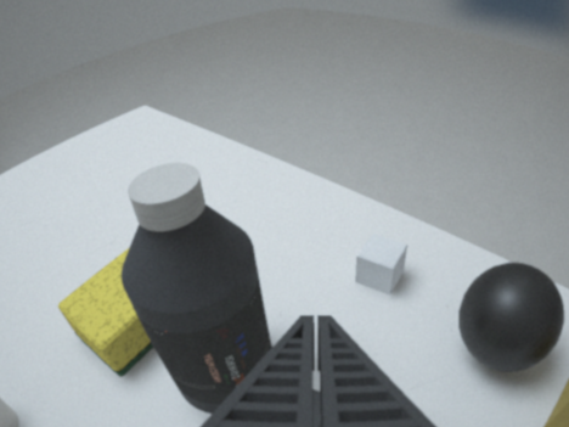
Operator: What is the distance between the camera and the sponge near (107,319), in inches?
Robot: Around 9.1 inches.
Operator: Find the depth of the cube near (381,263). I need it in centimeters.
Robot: Roughly 26.3 centimeters from the viewpoint.
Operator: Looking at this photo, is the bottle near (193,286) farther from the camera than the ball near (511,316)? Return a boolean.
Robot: false
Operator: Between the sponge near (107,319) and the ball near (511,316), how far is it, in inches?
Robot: 9.2 inches or so.
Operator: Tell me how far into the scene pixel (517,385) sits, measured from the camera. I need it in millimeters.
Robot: About 203 millimeters.
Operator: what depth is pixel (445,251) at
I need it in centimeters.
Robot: Roughly 30.6 centimeters.
